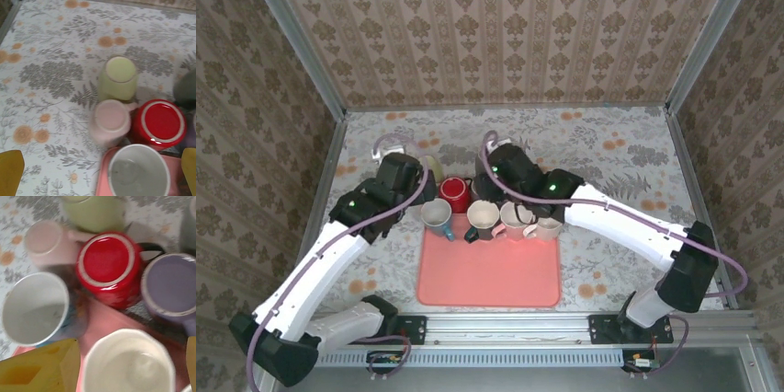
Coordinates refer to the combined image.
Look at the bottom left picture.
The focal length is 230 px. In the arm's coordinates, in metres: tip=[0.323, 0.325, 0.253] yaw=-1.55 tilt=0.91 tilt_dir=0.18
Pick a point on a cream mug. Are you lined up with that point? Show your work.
Cream mug: at (127, 367)
Going straight down, the gripper lands at: (159, 361)
Gap right in the picture ≈ -0.049 m
Gap up in the picture ≈ -0.003 m
Picture right, in the arm's axes = (cos(yaw), sin(yaw)) = (cos(-1.55), sin(-1.55)) = (0.021, -1.000)
Picture up, in the arm's axes = (-sin(yaw), cos(yaw)) = (1.000, 0.021)
Move = gap right × picture right + gap up × picture up = -0.049 × (0.021, -1.000) + (-0.003) × (1.000, 0.021) = (-0.004, 0.049) m
Target = tip + move = (0.323, 0.325) + (-0.004, 0.049) = (0.319, 0.374) m
Length of the move = √((-0.004)² + 0.049²) = 0.049 m
Lined up (within 0.02 m)? 0.049 ≥ 0.02, so no
